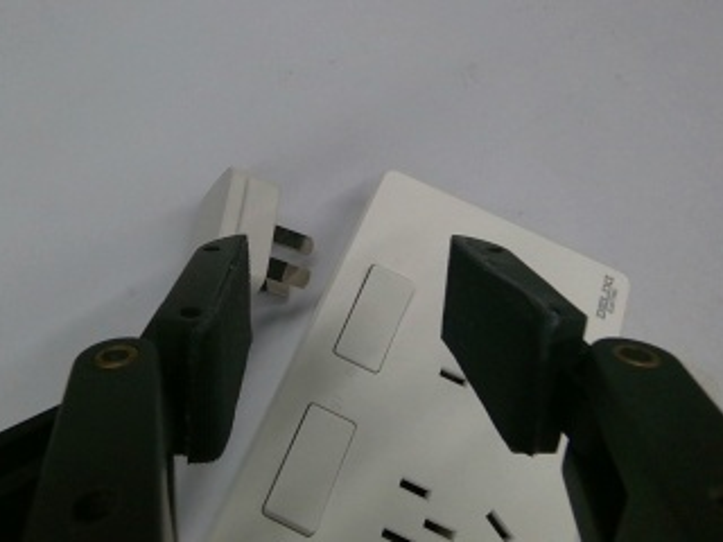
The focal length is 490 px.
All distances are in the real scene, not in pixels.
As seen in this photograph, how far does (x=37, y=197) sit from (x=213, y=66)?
0.274 ft

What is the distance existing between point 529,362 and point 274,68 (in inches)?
6.37

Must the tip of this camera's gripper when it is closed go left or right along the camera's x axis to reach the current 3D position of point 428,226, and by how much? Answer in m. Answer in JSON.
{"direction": "right", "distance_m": 0.021}

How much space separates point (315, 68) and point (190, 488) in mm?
162

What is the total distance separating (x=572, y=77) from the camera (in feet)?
0.720

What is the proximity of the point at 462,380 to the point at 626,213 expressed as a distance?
0.357ft

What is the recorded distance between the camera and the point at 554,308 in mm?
81

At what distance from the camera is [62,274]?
0.154 m

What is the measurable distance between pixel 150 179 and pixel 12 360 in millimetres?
74

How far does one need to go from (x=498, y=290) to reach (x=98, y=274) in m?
0.129

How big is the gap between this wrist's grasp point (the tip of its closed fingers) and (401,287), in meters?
0.035

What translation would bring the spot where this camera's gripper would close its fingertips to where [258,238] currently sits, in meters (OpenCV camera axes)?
(-0.029, -0.011, 0.024)

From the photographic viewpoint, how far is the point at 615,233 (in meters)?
0.194

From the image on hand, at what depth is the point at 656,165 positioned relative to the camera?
20.9 cm

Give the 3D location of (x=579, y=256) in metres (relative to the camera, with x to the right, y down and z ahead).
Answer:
(0.067, -0.005, 0.159)

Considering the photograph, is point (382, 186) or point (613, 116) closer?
point (382, 186)

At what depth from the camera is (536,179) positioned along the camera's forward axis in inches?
7.76

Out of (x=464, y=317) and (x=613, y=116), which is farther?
(x=613, y=116)

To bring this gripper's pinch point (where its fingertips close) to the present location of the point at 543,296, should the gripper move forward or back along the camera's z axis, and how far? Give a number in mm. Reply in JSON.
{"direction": "back", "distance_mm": 28}

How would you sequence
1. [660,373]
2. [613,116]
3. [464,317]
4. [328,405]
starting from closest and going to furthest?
[660,373] → [464,317] → [328,405] → [613,116]

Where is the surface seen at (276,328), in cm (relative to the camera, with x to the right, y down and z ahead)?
(-2.8, 1.9, 16.0)

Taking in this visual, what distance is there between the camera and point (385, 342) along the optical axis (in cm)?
13.8

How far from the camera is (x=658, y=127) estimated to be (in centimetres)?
21.7

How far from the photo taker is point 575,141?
8.15 inches

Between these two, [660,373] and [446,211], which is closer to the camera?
[660,373]

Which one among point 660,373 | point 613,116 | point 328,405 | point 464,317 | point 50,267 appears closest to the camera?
point 660,373

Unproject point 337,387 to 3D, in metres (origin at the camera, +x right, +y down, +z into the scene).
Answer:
(-0.007, 0.031, 0.132)
